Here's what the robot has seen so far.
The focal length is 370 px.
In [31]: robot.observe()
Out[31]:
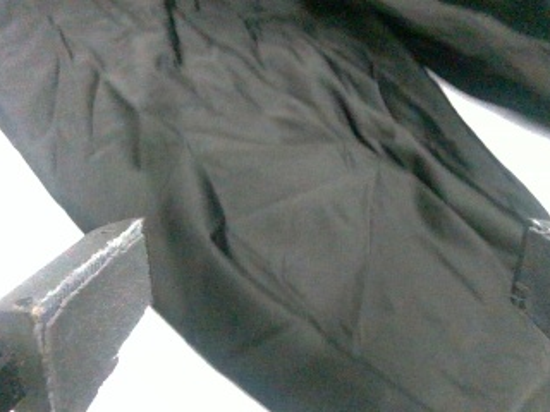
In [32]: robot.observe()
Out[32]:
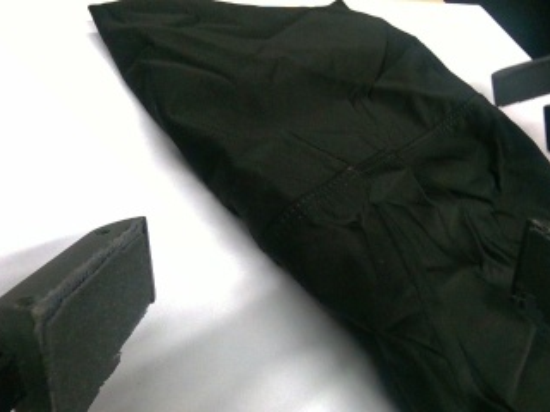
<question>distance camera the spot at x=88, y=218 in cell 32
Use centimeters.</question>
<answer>11.8 cm</answer>
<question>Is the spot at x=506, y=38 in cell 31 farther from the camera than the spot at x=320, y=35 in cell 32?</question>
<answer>Yes</answer>
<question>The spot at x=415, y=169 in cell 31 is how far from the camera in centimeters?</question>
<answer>17.8 cm</answer>
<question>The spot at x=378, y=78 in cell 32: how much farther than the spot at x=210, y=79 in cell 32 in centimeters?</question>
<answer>4.5 cm</answer>
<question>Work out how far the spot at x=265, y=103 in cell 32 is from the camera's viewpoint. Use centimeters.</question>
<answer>15.6 cm</answer>
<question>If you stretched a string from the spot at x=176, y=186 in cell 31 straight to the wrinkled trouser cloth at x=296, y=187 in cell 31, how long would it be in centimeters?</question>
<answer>5.0 cm</answer>
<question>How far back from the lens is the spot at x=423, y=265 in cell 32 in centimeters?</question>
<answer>14.1 cm</answer>
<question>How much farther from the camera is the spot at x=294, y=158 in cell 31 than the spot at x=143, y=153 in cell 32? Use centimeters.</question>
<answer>3.5 cm</answer>
